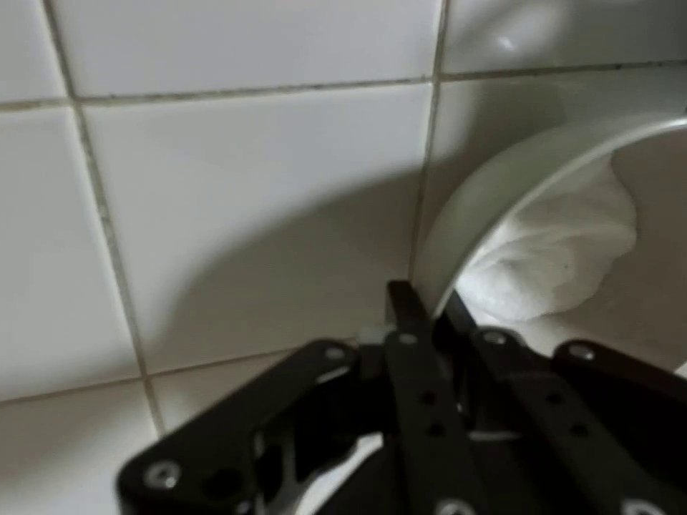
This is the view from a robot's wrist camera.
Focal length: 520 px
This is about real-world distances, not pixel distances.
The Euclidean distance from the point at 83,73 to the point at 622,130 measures 14.5 centimeters.
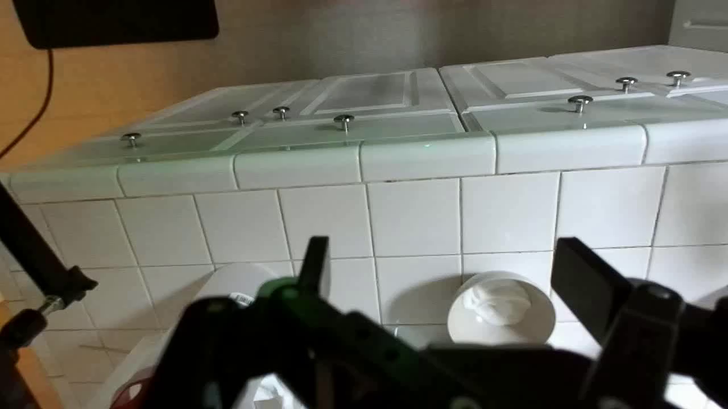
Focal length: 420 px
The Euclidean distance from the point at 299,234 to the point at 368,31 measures 82.3 centimeters.
